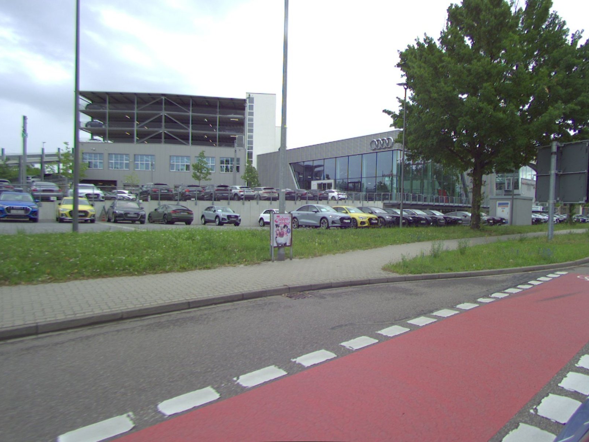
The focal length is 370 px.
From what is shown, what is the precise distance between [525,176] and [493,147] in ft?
208

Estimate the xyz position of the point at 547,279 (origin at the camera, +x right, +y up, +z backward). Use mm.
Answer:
(6008, -1336, -8487)

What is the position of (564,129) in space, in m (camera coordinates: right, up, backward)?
(14.64, 4.77, -19.32)

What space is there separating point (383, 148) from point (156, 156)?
47.0 metres

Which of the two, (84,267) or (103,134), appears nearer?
(84,267)

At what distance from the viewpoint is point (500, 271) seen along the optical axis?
9598 millimetres

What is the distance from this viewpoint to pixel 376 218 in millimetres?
21551

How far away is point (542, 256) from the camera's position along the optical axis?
11040 millimetres

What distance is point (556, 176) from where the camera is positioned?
16.8 m

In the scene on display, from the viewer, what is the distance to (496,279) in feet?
28.0

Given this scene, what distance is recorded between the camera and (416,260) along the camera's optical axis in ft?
33.9

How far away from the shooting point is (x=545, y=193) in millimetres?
17812

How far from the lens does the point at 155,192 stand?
28584 mm

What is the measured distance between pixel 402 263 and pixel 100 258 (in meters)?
7.21

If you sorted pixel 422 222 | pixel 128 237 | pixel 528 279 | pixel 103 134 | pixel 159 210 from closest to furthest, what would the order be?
pixel 528 279 < pixel 128 237 < pixel 422 222 < pixel 159 210 < pixel 103 134

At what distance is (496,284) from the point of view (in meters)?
8.02

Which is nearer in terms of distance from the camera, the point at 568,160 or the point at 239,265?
the point at 239,265

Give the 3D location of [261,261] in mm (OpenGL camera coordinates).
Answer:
(-867, -1018, -9688)

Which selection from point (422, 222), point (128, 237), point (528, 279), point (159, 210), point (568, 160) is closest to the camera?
point (528, 279)

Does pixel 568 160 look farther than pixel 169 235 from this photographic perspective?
Yes

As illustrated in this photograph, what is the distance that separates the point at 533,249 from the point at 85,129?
82019 millimetres

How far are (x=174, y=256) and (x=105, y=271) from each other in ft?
5.54

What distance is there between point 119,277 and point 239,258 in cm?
313
